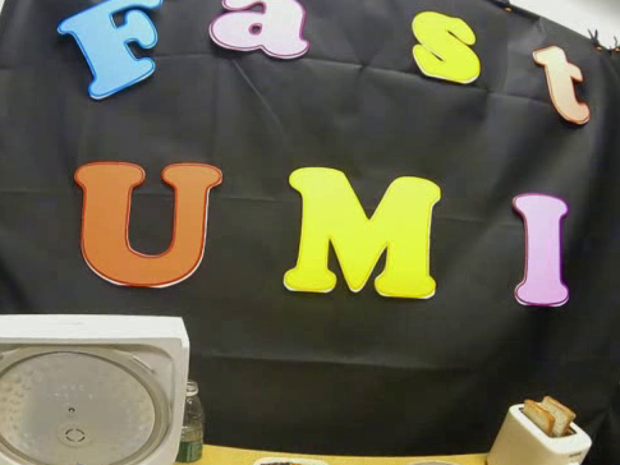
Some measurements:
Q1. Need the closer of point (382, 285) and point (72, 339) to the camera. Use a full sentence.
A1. Weighing point (382, 285) against point (72, 339) for camera distance, the nearer is point (72, 339).

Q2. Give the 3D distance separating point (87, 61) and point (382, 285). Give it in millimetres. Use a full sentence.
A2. The straight-line distance between point (87, 61) and point (382, 285) is 866 millimeters.

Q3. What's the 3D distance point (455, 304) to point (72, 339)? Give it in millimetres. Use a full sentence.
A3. The actual distance between point (455, 304) and point (72, 339) is close to 784 millimeters.

